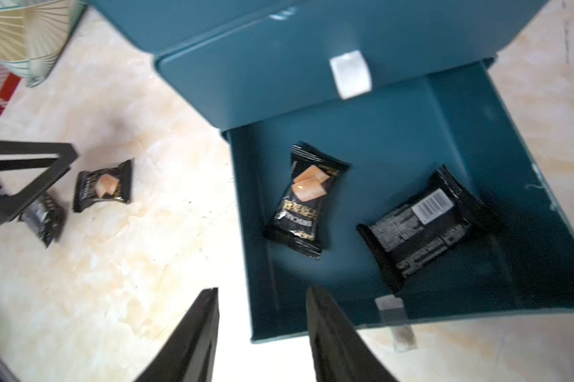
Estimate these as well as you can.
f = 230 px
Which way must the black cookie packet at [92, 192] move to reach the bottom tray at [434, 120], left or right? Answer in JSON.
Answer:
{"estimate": "right"}
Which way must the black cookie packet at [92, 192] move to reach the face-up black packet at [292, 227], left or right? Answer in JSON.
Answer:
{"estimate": "right"}
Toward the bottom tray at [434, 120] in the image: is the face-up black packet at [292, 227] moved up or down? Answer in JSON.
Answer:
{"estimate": "up"}
